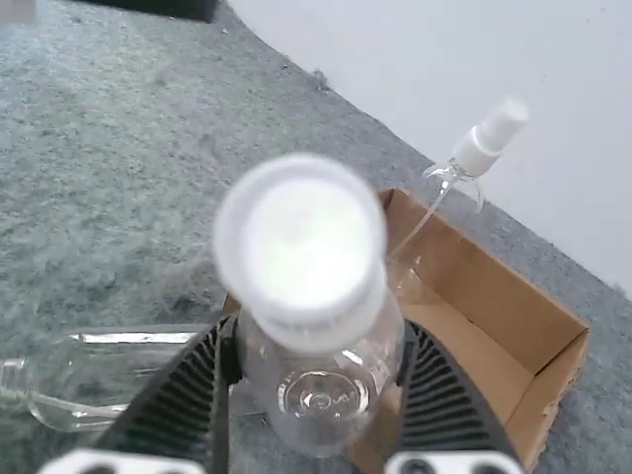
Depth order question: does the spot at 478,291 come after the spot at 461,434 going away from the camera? Yes
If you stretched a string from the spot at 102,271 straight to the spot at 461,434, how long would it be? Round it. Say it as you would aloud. Twenty-two centimetres
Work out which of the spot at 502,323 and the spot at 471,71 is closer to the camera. The spot at 502,323
